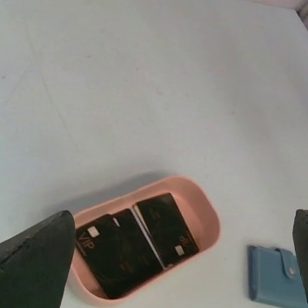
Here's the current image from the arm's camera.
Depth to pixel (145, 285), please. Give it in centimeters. About 38.6 cm
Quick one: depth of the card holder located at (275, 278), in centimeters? About 47.1 cm
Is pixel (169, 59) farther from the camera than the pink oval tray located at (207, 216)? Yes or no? Yes
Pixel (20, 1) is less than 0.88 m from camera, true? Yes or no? Yes
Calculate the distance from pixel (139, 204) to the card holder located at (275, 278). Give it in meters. About 0.203 m
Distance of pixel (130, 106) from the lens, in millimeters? About 549 mm
